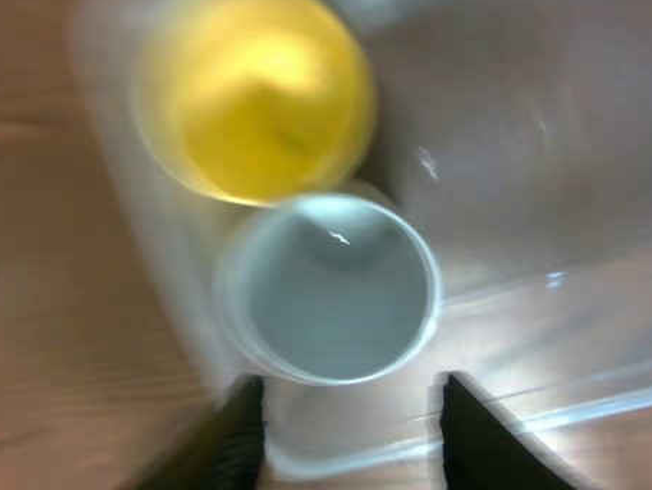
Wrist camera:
### Align with the yellow cup: left or right?
It's left for the yellow cup.

### Sideways move to line up with the container at (583, 163), please. (in mm)
Roughly 126 mm to the right.

### Forward distance along the approach axis, fingertips to the container at (583, 163), in mm?
Approx. 163 mm.

### Would the jaws have to travel up or down in the wrist-cam image to be aimed directly at the yellow cup?
It's up.

### Looking down the gripper's axis, how far ahead of the tips is the yellow cup, in mm?
Around 165 mm forward.

